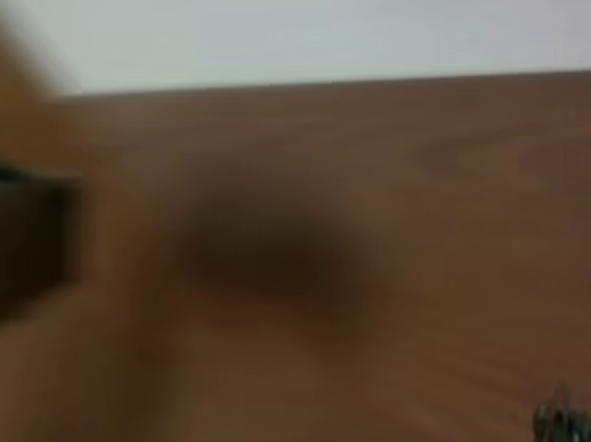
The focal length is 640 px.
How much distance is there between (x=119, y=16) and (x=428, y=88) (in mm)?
431

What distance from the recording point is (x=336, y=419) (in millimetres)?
452

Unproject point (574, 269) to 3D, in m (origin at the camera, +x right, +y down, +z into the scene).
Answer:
(0.187, 0.034, 0.460)

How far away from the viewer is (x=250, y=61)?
0.790m

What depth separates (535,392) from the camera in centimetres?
41.4

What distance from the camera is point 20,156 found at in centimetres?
96.6

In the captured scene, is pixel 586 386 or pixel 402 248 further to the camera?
pixel 402 248

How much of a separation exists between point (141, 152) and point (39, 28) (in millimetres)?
306

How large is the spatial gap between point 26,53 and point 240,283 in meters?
0.616

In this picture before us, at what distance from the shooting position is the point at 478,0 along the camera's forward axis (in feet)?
1.930

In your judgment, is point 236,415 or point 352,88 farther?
point 352,88

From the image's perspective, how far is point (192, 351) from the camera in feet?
1.799

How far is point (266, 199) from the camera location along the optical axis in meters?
0.645

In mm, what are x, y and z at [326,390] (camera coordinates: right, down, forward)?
(22, 126, 471)

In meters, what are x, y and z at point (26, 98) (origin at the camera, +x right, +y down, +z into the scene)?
(-0.427, -0.196, 0.965)

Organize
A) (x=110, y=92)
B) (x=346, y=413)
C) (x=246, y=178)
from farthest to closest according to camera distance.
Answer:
(x=110, y=92) → (x=246, y=178) → (x=346, y=413)

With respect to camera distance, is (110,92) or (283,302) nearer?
(283,302)

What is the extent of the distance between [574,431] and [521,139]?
50.3cm

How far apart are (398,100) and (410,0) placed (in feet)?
0.311

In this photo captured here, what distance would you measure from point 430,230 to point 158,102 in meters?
0.494

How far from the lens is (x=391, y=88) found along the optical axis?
68.1 cm

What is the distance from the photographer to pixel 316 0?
669 mm

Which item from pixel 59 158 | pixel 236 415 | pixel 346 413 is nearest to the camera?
pixel 346 413
